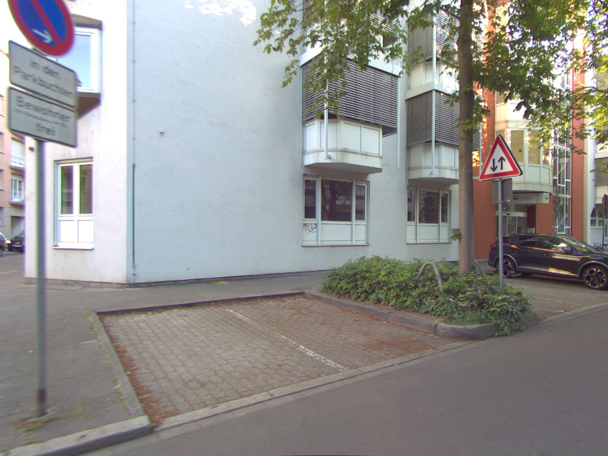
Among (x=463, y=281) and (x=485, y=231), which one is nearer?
(x=463, y=281)

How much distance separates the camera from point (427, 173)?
13408 mm

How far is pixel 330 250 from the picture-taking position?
12079 millimetres

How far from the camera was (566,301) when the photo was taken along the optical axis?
7.90m

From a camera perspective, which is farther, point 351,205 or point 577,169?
point 577,169

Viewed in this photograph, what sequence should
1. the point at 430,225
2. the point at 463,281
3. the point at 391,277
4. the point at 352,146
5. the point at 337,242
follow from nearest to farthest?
the point at 463,281 → the point at 391,277 → the point at 352,146 → the point at 337,242 → the point at 430,225

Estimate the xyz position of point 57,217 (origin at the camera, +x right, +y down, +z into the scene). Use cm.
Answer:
(-616, -25, 982)

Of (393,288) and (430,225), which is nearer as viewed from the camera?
(393,288)

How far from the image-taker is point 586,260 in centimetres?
1064

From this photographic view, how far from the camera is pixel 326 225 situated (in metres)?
12.1

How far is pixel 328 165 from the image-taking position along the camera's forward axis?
11957mm

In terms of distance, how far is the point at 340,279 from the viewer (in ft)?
26.5

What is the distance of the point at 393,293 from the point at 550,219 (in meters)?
21.0

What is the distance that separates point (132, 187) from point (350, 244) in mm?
6794

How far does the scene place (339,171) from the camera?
12.3 m

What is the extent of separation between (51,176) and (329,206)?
957cm

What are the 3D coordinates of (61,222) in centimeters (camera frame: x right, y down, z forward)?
(-602, -14, 976)

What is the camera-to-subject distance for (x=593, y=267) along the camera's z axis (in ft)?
33.8

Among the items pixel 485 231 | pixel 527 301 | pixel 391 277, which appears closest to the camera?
pixel 391 277

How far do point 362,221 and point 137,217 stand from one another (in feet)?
23.4

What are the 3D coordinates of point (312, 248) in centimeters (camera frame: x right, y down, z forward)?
(27, 61, 1171)

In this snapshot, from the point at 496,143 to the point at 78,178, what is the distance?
11.5m

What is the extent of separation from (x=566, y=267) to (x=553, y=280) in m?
0.60
